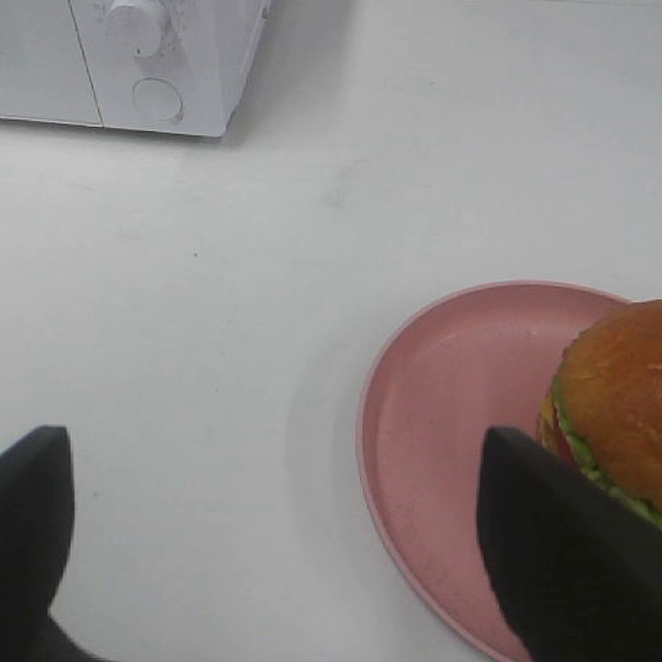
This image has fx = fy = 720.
[request] Which vertical edge of the frame is the closest one to the pink plate at [451, 389], right or left?
[reply] right
[request] Nudging the burger at [659, 405] sideways with fingers on its right side in the camera's view: toward the gripper or away from the gripper?
[reply] toward the gripper
